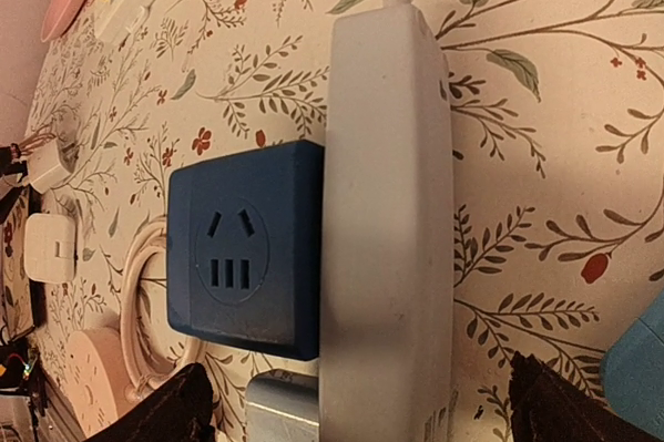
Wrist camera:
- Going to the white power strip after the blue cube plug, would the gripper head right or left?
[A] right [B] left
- A
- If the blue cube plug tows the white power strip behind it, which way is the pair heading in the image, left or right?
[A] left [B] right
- A
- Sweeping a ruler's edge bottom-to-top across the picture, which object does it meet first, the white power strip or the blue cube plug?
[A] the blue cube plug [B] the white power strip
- A
